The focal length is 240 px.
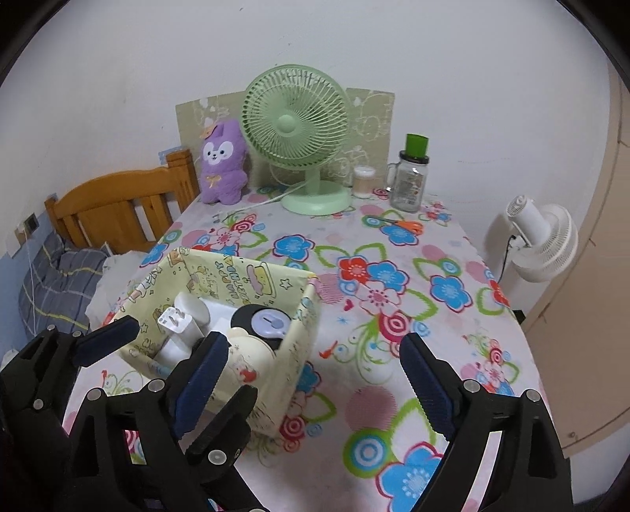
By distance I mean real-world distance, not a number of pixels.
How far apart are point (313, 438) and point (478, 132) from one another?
0.80 metres

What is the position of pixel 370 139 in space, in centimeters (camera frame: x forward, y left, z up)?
(56.8, -15.4, 34.6)

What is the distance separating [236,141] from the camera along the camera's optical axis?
0.52 meters

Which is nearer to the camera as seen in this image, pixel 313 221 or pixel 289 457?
pixel 289 457

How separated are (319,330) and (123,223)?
2.830 feet

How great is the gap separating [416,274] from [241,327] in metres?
0.29

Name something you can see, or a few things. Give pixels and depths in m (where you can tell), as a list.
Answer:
- purple plush (222, 163): 0.527 m
- white charger plug (176, 321): 0.240 m
- white fan (543, 240)
- green desk fan (299, 130): 0.372 m
- lilac lid (268, 321): 0.246 m
- pale yellow cartoon-print box (291, 354): 0.190 m

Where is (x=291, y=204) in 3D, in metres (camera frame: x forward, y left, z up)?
(0.548, 0.050, 0.151)

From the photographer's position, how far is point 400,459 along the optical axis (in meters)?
0.18

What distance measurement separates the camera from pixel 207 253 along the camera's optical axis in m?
0.27

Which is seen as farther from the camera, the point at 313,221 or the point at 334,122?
the point at 313,221

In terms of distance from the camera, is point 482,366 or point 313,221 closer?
point 482,366

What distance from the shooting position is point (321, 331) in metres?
0.31

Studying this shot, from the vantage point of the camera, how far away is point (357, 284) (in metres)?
0.37

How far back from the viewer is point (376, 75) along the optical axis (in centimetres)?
44.4

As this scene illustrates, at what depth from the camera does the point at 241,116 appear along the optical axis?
1.288 feet

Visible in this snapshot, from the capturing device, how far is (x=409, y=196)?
51.9 cm

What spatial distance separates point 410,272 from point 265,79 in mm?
426
